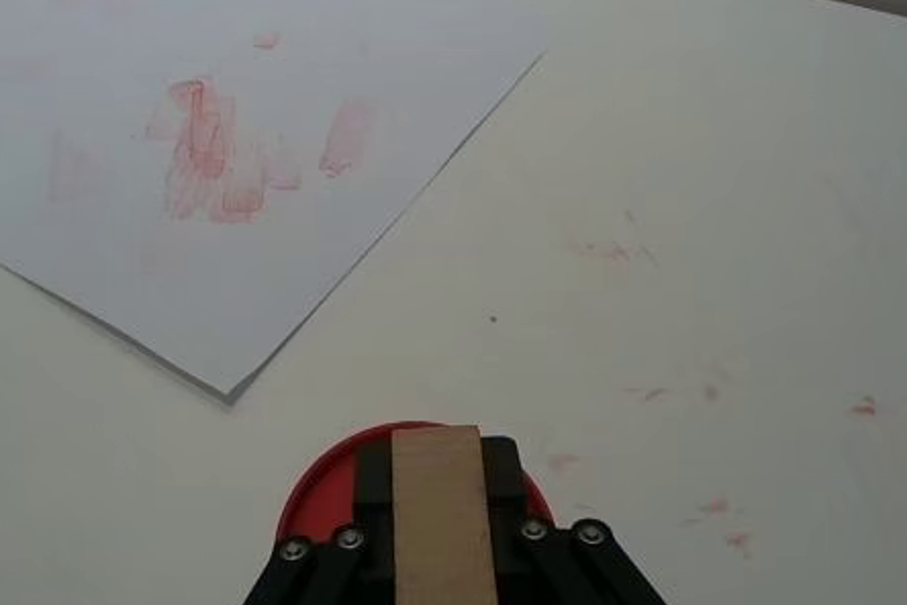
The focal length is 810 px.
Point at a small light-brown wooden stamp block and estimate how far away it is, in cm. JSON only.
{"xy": [442, 534], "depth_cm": 14.4}
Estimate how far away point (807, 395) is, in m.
0.226
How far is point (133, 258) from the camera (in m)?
0.240
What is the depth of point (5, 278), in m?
0.231
